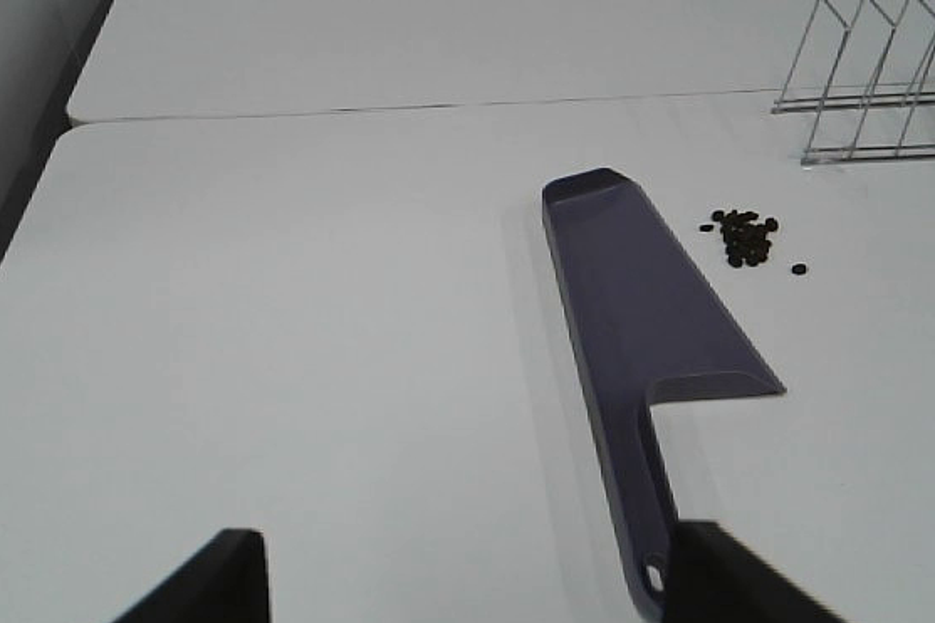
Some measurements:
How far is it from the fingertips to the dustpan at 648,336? 41.0 centimetres.
